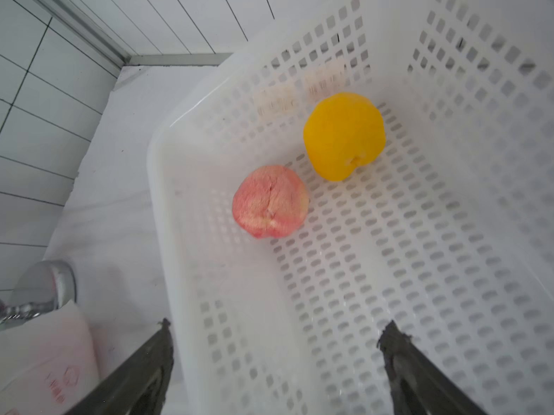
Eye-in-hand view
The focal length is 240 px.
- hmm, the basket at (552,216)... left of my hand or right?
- It's right for the basket at (552,216).
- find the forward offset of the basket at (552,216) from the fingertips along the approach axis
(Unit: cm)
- Approx. 9.8 cm.
